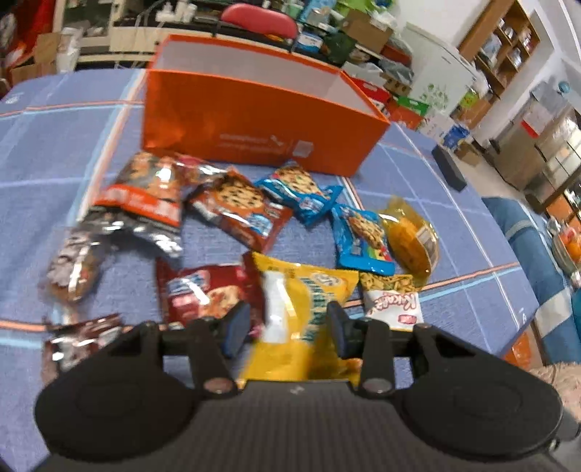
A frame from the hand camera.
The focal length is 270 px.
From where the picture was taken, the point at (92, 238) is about 6.3 inches away.
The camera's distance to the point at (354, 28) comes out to 50.9 inches.
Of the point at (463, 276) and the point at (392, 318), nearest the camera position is the point at (392, 318).
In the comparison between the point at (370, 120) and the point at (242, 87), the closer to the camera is the point at (242, 87).
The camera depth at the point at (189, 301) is 6.6 inches.
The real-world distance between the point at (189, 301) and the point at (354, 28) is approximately 72.0 inches.
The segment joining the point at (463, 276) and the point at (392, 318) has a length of 8.9 inches.
